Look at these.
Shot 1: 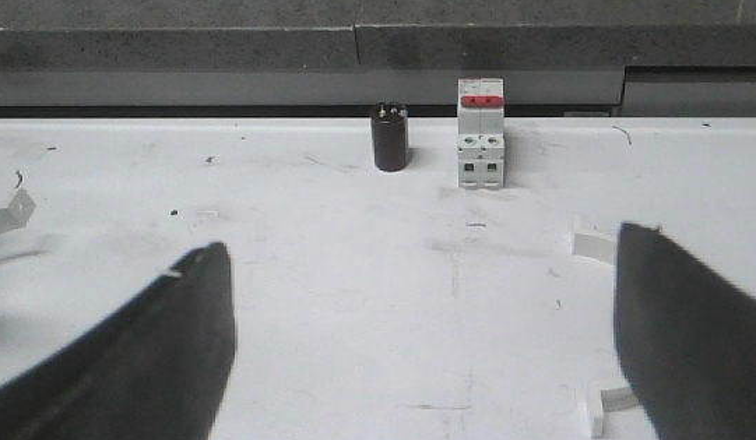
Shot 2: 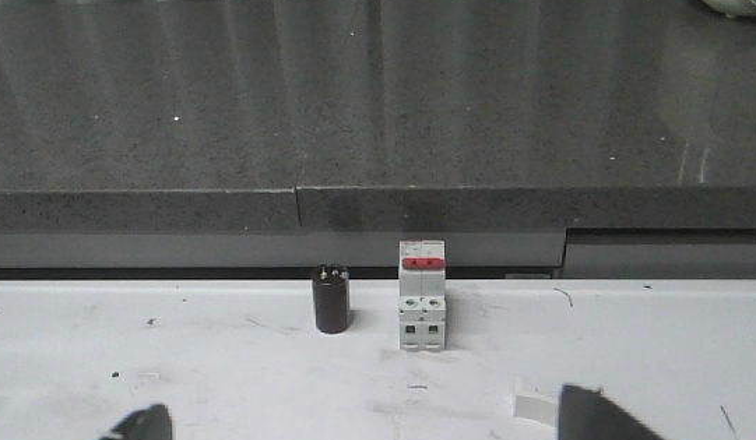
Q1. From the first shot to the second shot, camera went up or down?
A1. Up.

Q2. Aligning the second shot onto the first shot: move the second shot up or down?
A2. Up.

